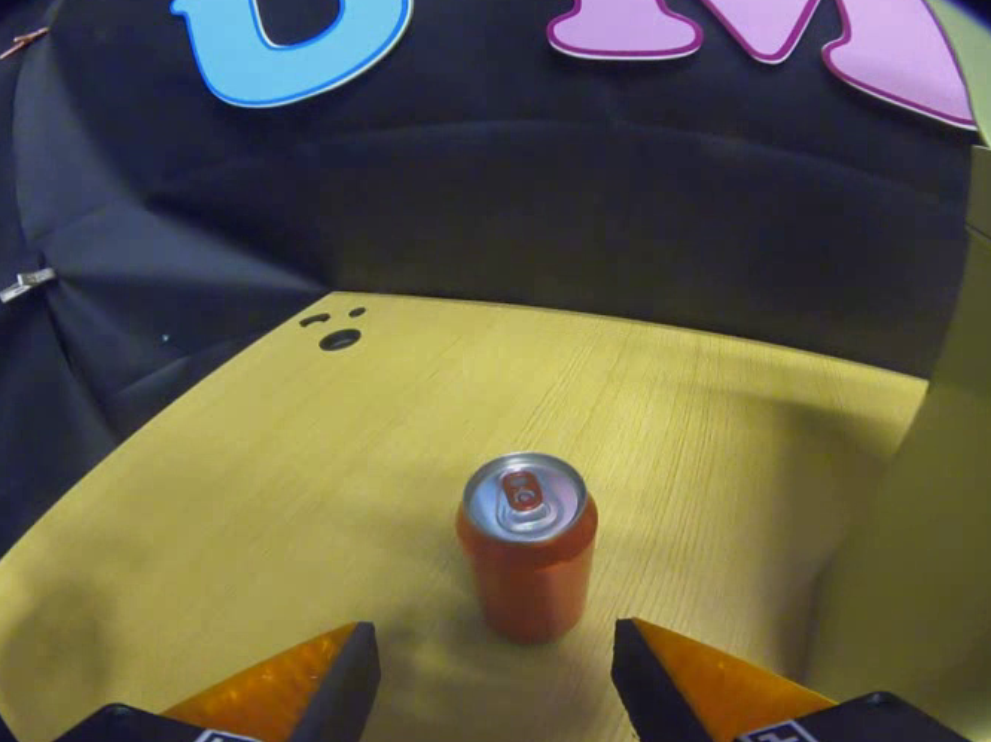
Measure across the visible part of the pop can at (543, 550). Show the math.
Actual size ~ 5.6 cm
Edges: (459, 538), (591, 558)
Size in pixels = sqrt((591 - 459)**2 + (558 - 538)**2) = 134 px
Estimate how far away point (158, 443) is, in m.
0.459
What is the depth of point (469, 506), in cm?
19.8
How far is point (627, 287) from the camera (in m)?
0.467
